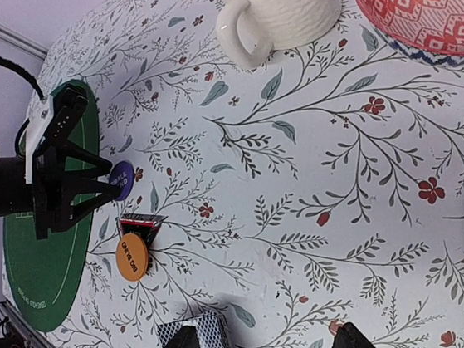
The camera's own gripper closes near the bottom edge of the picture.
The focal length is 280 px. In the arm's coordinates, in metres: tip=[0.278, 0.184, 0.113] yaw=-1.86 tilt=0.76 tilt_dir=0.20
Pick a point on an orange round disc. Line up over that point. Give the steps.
Orange round disc: at (131, 253)
Going straight down, the gripper lands at: (327, 295)
Offset right in the image: about -0.189 m
Offset up in the image: about 0.029 m
Image right, in the arm's axes = (cos(yaw), sin(yaw)) = (cos(-1.86), sin(-1.86)) = (-0.285, -0.958)
Image up, in the arm's axes = (-sin(yaw), cos(yaw)) = (0.958, -0.285)
Move = offset right * image right + offset up * image up = -0.189 * (-0.285, -0.958) + 0.029 * (0.958, -0.285) = (0.082, 0.173) m
Target = tip + move = (0.278, 0.184) + (0.082, 0.173) = (0.360, 0.357) m
Length of the move = sqrt(0.082^2 + 0.173^2) = 0.191 m
Lined up to begin with (within 0.02 m)? 0.191 >= 0.02, so no
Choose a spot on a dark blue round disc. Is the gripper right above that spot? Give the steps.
Dark blue round disc: at (122, 174)
Going straight down, the gripper lands at: (327, 295)
Offset right in the image: about -0.222 m
Offset up in the image: about 0.119 m
Image right, in the arm's axes = (cos(yaw), sin(yaw)) = (cos(-1.86), sin(-1.86)) = (-0.285, -0.958)
Image up, in the arm's axes = (-sin(yaw), cos(yaw)) = (0.958, -0.285)
Move = offset right * image right + offset up * image up = -0.222 * (-0.285, -0.958) + 0.119 * (0.958, -0.285) = (0.177, 0.179) m
Target = tip + move = (0.278, 0.184) + (0.177, 0.179) = (0.455, 0.363) m
Length of the move = sqrt(0.177^2 + 0.179^2) = 0.252 m
Lined up (within 0.02 m)? 0.252 >= 0.02, so no
